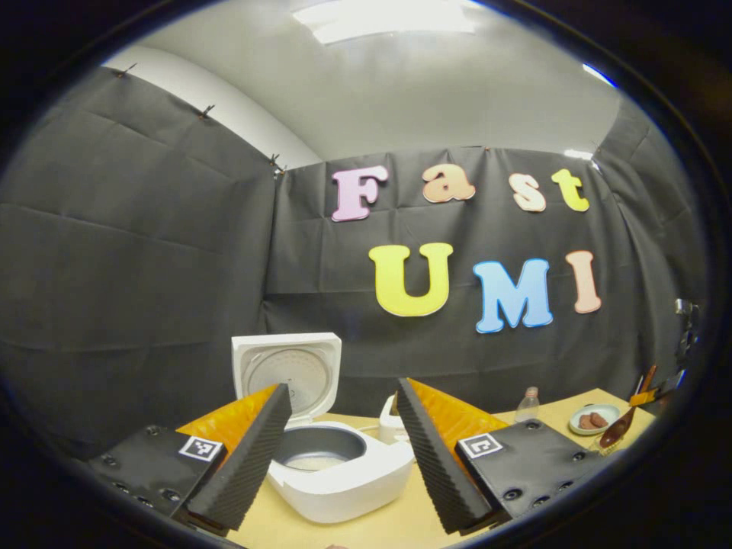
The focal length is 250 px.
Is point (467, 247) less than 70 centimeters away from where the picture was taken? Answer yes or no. No.
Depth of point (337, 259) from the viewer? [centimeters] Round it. 108 centimeters.
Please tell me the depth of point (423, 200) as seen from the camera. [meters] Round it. 1.06 meters.
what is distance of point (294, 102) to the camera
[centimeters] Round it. 188 centimeters.
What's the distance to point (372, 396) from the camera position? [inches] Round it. 34 inches.
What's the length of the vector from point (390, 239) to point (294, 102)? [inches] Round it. 88 inches.
